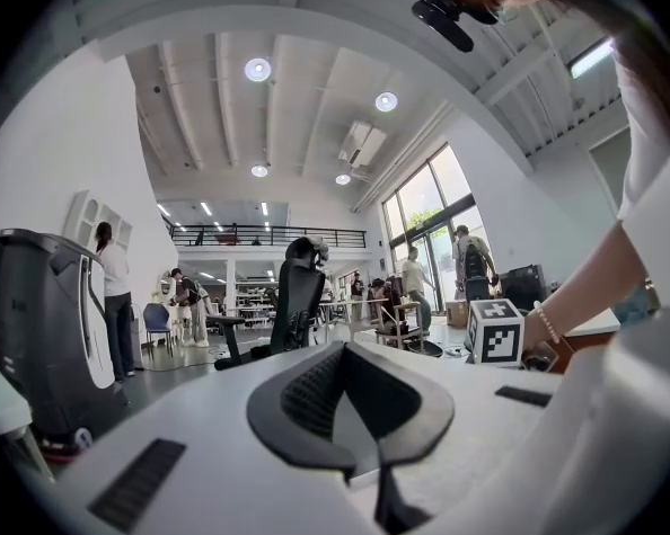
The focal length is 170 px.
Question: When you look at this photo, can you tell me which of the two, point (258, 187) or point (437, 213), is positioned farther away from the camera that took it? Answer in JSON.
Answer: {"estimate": "point (258, 187)"}

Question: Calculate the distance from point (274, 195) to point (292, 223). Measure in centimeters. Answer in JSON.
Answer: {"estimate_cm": 134}

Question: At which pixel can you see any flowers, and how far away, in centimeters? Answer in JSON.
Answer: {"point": null, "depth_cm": null}

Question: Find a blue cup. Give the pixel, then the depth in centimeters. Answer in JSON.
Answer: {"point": null, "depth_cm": null}

